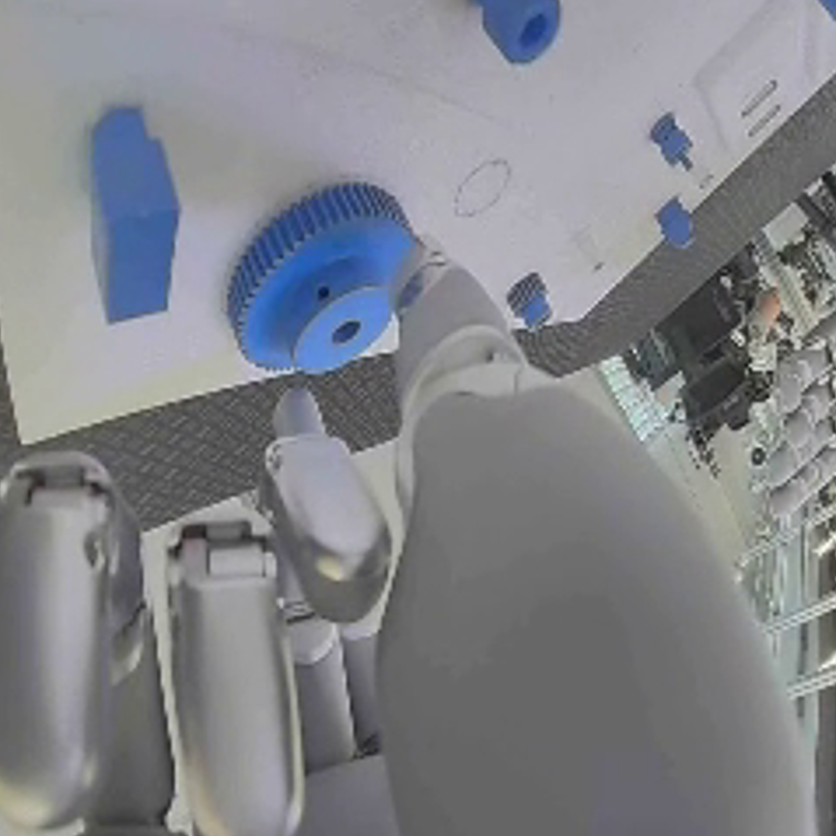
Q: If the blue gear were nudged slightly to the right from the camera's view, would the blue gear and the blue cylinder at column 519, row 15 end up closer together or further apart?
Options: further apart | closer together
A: closer together
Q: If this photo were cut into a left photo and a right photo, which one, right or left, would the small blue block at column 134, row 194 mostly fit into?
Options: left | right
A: left
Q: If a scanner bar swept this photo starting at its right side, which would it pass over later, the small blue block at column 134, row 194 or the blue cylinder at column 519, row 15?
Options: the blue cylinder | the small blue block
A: the small blue block
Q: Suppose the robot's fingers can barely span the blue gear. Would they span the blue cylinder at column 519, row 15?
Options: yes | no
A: yes
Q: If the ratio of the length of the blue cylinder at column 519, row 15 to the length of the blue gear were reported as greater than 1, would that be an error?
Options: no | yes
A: yes
